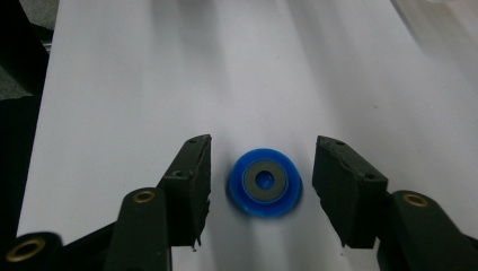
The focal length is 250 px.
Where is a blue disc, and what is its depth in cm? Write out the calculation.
Position in the image: (264, 177)
Opposite edges: (229, 182), (301, 182)
Size in the image = 301 - 229 = 72 px
Real size ~ 3.0 cm
Depth = focal length * real size / size in the image = 250 * 3.0 / 72 = 10.4 cm
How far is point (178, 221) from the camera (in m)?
0.066
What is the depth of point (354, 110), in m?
0.123
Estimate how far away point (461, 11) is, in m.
0.150
